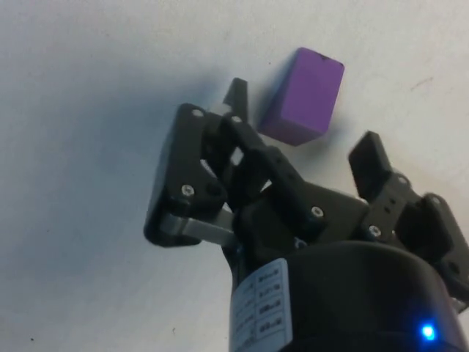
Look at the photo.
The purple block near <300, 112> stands 3.0 centimetres high.
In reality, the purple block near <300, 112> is 3.2 centimetres wide.
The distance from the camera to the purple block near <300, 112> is 24.4 centimetres.
